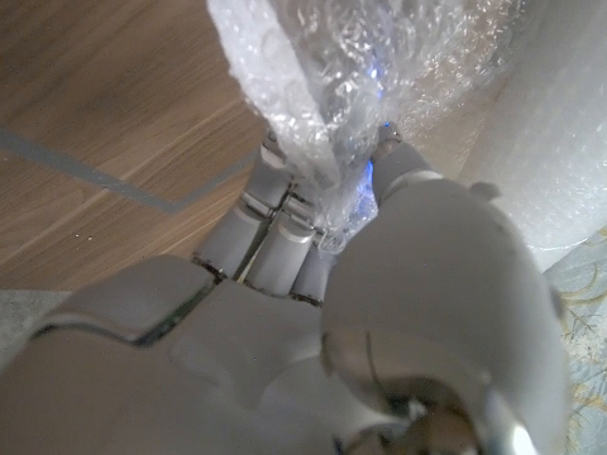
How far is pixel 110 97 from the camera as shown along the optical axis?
0.253m

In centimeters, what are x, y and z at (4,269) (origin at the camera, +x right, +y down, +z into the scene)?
(-35.9, 4.8, 36.4)

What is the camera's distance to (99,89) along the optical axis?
0.799 feet

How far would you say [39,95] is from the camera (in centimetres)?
22.9

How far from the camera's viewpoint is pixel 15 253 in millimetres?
350

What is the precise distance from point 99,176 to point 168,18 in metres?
0.171

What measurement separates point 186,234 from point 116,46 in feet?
0.974

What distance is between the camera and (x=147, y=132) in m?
0.295

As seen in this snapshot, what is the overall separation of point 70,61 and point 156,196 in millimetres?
173

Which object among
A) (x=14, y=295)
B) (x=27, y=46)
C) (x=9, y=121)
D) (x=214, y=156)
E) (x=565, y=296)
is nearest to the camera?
(x=27, y=46)

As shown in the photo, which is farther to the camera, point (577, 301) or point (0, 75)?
point (577, 301)

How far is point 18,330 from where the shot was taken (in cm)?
38.9

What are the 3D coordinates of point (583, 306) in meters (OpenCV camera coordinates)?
(0.471, 0.123, 0.436)

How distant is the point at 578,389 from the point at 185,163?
0.680m

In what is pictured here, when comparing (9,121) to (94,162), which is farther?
(94,162)

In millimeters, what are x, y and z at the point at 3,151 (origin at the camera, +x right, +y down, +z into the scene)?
(-244, -57, 250)

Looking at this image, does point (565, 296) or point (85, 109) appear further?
point (565, 296)

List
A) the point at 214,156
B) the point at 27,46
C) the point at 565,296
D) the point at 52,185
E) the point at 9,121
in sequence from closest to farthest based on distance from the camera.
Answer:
the point at 27,46 < the point at 9,121 < the point at 52,185 < the point at 214,156 < the point at 565,296

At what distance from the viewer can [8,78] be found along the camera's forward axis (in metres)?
0.213

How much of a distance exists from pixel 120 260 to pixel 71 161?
217 mm

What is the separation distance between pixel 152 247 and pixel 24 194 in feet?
0.621

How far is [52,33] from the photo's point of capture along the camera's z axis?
204mm

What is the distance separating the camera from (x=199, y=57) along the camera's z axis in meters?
0.257
